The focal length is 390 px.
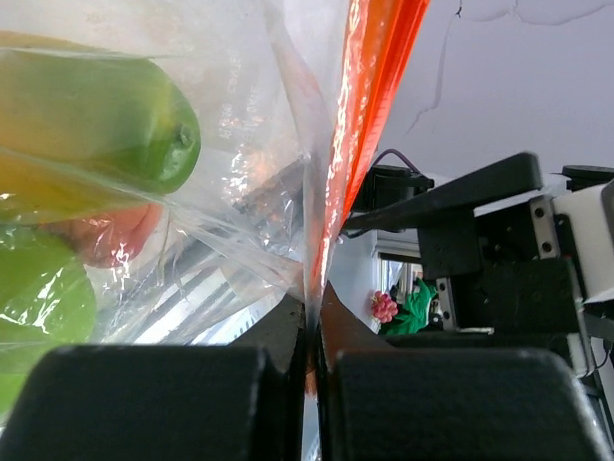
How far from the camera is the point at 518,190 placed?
0.718ft

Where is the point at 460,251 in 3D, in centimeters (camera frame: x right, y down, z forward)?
(10.5, 1.4, 26.5)

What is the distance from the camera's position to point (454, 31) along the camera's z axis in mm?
691

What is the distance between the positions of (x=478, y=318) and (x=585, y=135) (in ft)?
2.00

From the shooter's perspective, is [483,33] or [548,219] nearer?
[548,219]

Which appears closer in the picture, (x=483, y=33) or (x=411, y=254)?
(x=483, y=33)

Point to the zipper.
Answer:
[370,97]

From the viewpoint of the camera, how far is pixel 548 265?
217mm

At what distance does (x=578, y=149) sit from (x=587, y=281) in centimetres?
61.2

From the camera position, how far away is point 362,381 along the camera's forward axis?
0.113ft

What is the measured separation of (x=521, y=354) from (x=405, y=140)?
2.720 feet

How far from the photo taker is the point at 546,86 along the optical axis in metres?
0.67

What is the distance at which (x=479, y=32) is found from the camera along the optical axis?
0.68m

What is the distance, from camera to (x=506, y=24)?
0.65m

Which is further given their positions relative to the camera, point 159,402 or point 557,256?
point 557,256

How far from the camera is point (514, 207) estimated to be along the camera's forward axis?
0.793ft

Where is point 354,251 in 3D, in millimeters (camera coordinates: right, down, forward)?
(92, 39, 770)
